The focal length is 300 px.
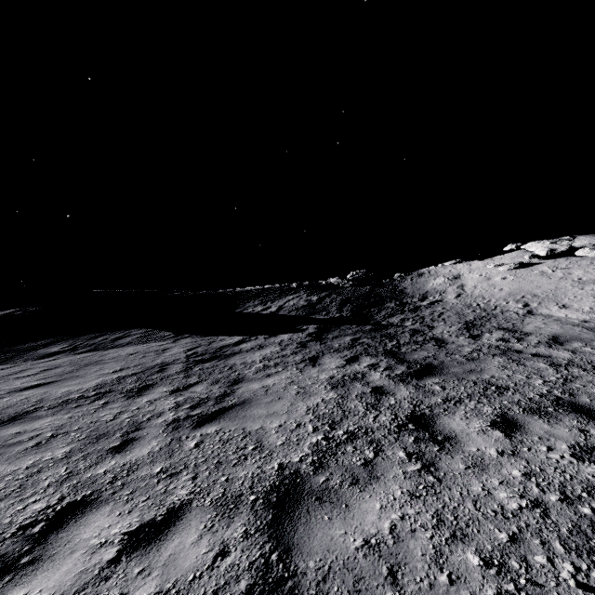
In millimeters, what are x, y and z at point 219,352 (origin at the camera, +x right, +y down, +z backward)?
(-2507, 1787, -9609)

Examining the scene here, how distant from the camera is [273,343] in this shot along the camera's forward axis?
10.1 meters

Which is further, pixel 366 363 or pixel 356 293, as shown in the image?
pixel 356 293

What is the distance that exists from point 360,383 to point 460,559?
12.5ft

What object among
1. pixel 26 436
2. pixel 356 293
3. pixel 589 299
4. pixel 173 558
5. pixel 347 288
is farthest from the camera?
pixel 347 288

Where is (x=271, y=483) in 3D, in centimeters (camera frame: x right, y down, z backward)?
(-27, 191, -304)

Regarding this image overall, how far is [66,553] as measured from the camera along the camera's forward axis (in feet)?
7.89

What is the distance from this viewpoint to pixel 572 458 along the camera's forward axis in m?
3.00

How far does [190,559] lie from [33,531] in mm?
1672

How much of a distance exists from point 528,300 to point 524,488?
37.3 ft

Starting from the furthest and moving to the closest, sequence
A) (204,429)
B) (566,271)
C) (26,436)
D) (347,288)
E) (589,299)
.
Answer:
1. (347,288)
2. (566,271)
3. (589,299)
4. (26,436)
5. (204,429)

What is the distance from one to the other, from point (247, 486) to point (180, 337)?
10850 millimetres

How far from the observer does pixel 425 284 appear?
17844 millimetres

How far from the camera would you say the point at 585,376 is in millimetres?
5156

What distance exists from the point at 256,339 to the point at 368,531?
8.97 metres

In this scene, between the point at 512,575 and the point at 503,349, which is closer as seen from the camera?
the point at 512,575

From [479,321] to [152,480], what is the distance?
1083cm

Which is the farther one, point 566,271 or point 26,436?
point 566,271

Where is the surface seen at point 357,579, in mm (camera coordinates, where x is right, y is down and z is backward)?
(396, 1863, -1964)

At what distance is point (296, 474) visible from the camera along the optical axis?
316cm

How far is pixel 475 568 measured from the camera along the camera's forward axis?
1.97 metres

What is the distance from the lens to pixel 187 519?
2.65m

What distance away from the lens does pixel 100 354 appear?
10.8 meters
